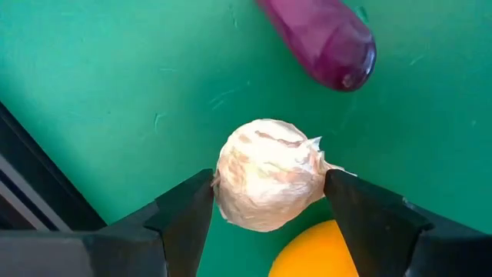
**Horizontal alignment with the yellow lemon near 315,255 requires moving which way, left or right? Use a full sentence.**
From the hand's current position, the yellow lemon near 315,255 is to the right.

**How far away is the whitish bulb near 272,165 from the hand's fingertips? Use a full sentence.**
The whitish bulb near 272,165 sits 1.3 centimeters from the gripper's fingertips.

